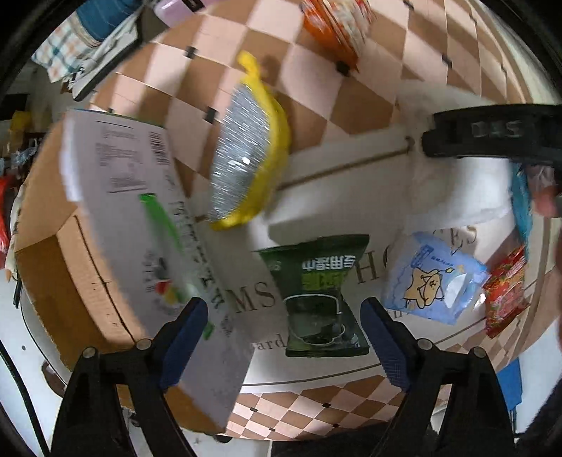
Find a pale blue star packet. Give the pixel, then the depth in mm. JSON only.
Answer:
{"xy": [432, 280], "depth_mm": 138}

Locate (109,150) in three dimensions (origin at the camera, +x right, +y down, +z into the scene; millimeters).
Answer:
(-107, -50, 98)

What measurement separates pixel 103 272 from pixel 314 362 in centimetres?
21.7

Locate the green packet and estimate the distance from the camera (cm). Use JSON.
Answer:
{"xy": [322, 294], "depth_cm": 14.0}

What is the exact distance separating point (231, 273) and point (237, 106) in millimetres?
138

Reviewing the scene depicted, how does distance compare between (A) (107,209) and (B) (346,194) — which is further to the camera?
(B) (346,194)

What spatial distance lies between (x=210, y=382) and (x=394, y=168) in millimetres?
212

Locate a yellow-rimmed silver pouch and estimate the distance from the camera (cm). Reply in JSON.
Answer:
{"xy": [246, 154], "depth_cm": 13.3}

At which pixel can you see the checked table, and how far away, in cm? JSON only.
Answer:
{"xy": [310, 94], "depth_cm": 14.5}

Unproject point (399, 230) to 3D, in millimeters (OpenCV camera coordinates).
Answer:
(98, 0, 160)

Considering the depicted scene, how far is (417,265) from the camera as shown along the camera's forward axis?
0.457ft

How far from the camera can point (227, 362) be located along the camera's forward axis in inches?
5.96

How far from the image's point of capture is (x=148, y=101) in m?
0.159

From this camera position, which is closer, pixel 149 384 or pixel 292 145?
pixel 149 384

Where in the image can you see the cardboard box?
[69, 275]

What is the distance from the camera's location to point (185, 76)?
0.492 feet

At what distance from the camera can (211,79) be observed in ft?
0.490

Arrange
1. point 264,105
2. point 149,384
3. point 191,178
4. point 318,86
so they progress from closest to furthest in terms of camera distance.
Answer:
point 149,384 → point 264,105 → point 318,86 → point 191,178

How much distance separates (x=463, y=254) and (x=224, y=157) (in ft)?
0.648

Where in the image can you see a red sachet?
[506, 290]

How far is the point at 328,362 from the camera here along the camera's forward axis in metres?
0.201

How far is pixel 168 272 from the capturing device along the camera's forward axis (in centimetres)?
12.7

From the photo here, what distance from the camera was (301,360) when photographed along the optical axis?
0.205 meters
